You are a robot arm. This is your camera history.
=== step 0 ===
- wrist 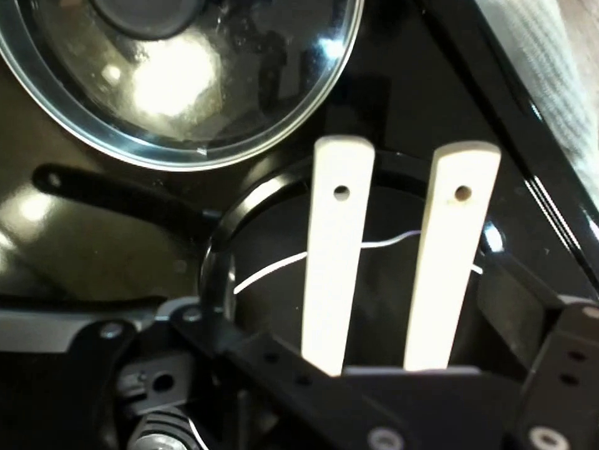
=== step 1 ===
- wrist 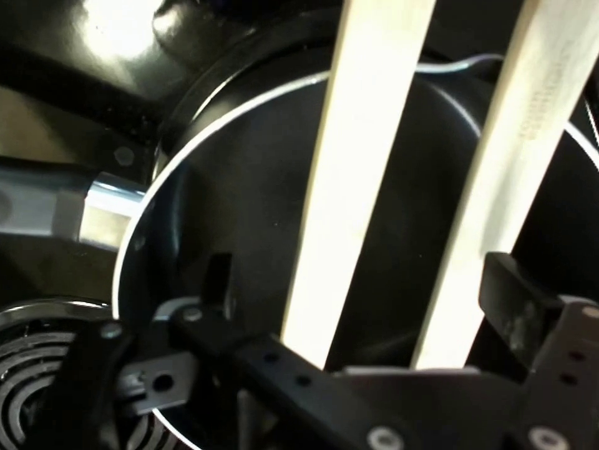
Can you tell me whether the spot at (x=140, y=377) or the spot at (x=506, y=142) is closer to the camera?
the spot at (x=140, y=377)
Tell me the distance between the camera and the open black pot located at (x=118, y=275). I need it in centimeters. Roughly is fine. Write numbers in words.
sixteen centimetres
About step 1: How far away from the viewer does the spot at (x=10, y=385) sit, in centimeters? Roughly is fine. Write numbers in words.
twenty-nine centimetres
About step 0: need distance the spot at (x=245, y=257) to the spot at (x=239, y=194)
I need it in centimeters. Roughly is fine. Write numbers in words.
five centimetres
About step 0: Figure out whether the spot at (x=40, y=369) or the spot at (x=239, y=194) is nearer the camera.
the spot at (x=239, y=194)
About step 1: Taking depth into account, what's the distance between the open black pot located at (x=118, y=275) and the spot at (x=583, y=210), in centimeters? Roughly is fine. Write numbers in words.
eighteen centimetres
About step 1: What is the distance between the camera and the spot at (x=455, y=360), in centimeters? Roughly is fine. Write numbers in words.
twenty centimetres
